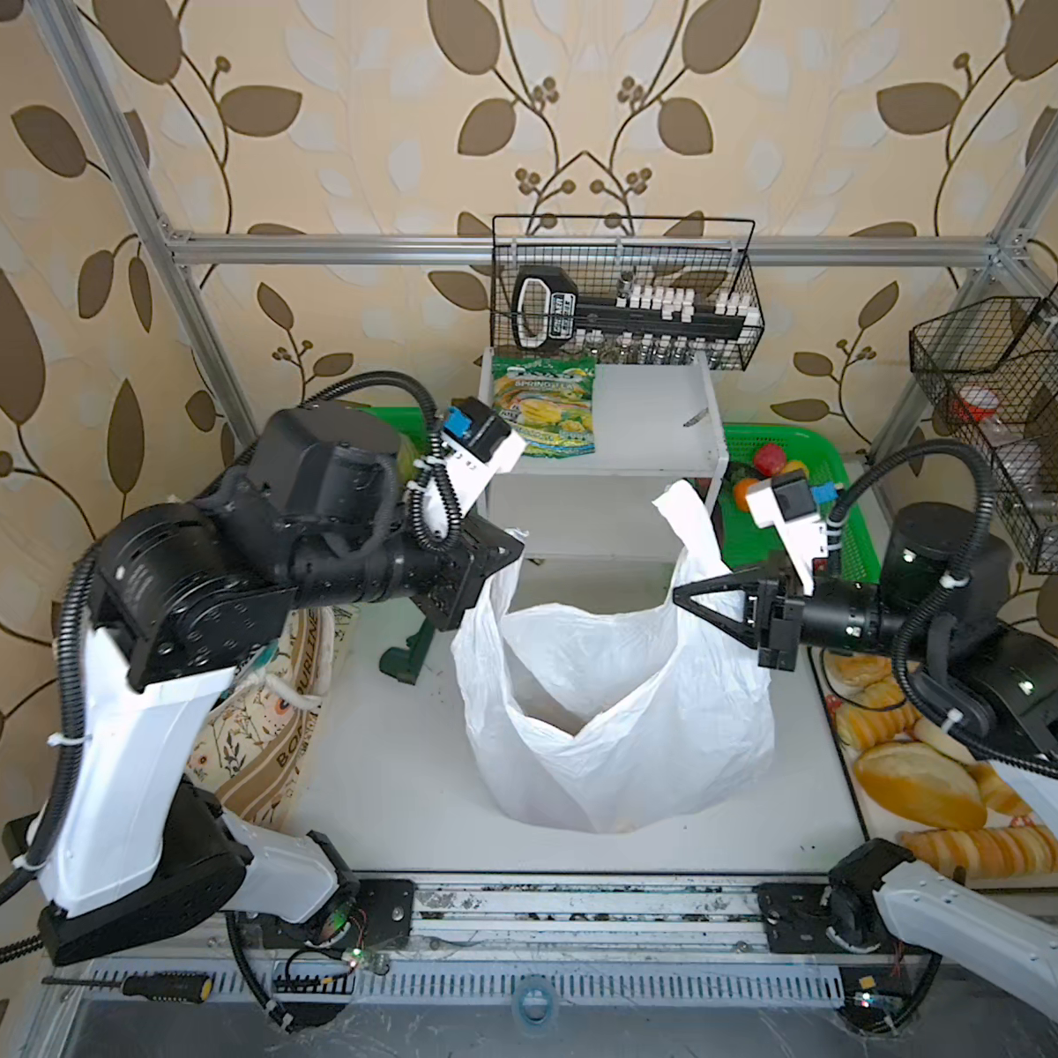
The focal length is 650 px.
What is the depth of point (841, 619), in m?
0.495
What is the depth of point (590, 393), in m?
0.819
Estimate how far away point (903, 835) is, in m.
0.798
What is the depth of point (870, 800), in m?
0.828
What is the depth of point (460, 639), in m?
0.547
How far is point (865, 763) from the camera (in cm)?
84.3
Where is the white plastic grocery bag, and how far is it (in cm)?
(594, 717), 57.6 cm
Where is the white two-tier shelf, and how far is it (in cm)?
(651, 416), 81.5 cm
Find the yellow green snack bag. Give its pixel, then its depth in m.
(550, 405), 0.783 m
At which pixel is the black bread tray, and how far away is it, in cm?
(927, 793), 77.9 cm
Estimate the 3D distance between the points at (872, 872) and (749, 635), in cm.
33.2
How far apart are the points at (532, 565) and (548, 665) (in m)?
0.408
